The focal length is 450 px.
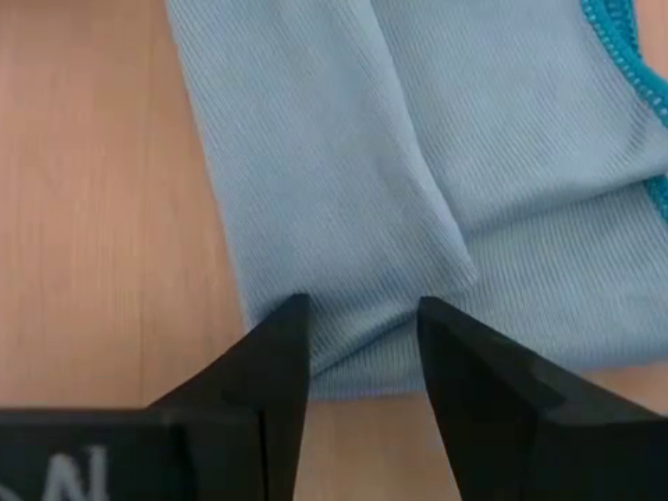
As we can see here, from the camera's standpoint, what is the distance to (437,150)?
4.57 inches

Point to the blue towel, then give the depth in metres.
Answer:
[426, 183], 0.109 metres

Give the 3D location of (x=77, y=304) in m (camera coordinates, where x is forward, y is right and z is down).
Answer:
(0.102, -0.060, 0.013)

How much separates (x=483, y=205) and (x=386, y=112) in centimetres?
3.3

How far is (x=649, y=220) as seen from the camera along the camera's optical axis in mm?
116

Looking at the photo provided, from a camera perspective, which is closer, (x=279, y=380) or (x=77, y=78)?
(x=279, y=380)

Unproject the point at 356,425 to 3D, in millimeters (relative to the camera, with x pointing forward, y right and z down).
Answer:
(105, 5, 41)

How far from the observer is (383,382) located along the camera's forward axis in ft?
0.345

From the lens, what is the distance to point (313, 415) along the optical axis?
105 mm

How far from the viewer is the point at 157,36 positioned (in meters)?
0.116

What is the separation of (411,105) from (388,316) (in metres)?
0.056

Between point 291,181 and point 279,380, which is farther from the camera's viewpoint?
point 291,181

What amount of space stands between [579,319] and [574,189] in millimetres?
32

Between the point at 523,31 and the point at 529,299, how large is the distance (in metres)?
0.073

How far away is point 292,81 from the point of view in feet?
0.375

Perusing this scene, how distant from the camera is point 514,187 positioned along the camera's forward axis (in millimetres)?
112

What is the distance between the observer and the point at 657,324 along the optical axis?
10.9cm
